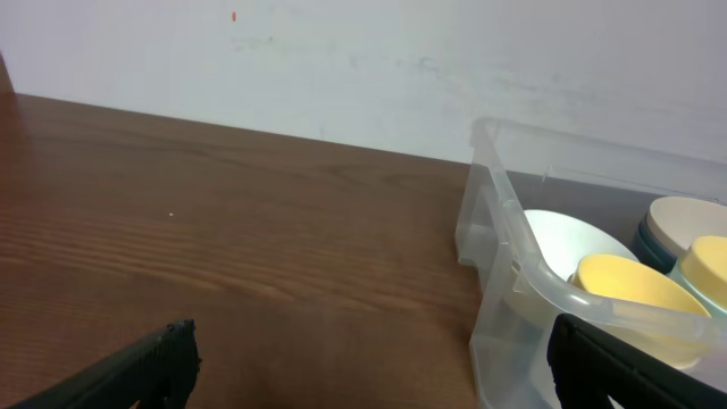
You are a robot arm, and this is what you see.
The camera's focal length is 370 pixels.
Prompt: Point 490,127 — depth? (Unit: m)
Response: 0.389

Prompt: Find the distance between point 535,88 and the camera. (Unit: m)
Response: 0.563

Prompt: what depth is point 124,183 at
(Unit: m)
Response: 0.431

